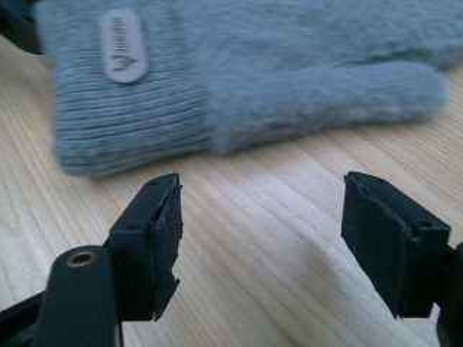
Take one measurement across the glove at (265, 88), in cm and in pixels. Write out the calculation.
Physical span ≈ 16.8 cm
Opposite edges: (54, 88), (443, 88)
Span in the image = 443 - 54 = 389 px
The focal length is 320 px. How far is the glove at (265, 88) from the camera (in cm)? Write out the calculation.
Depth = focal length · physical span / span in the image = 320 · 16.8 / 389 = 13.8 cm
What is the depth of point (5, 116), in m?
0.160
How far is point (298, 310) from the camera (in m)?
0.111
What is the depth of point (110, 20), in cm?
13.0
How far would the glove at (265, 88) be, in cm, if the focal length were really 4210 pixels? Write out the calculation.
Depth = focal length · physical span / span in the image = 4210 · 16.8 / 389 = 181.8 cm
